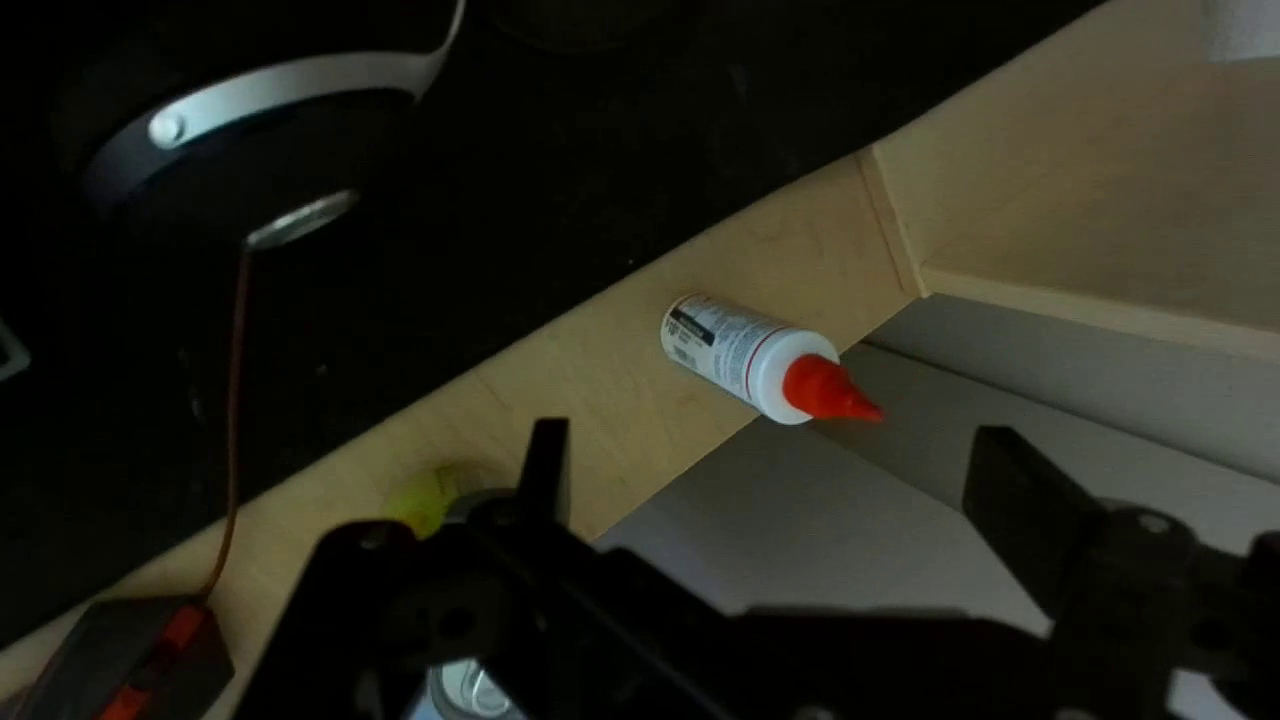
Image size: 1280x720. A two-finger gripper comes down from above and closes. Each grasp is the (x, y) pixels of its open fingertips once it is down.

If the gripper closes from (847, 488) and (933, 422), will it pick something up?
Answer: No

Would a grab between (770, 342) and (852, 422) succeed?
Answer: Yes

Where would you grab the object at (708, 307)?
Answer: [[776, 461], [857, 306]]

